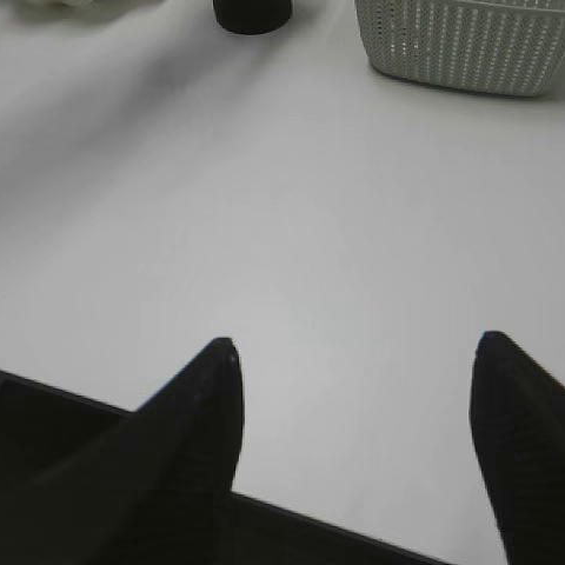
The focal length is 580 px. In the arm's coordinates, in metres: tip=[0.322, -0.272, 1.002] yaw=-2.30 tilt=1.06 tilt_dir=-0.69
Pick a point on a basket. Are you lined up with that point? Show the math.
Basket: at (477, 41)
Going straight down, the gripper lands at: (379, 563)
Error right in the picture ≈ 0.090 m
Error up in the picture ≈ 0.363 m
Picture right, in the arm's axes = (cos(yaw), sin(yaw)) = (cos(-2.30), sin(-2.30)) = (-0.666, -0.746)
Picture up, in the arm's axes = (-sin(yaw), cos(yaw)) = (0.746, -0.666)
Move = error right * picture right + error up * picture up = 0.090 * (-0.666, -0.746) + 0.363 * (0.746, -0.666) = (0.211, -0.309) m
New position = tip + move = (0.322, -0.272) + (0.211, -0.309) = (0.533, -0.581) m
Length of the move = sqrt(0.211^2 + (-0.309)^2) = 0.374 m
Lined up (within 0.02 m)? 0.374 >= 0.02, so no
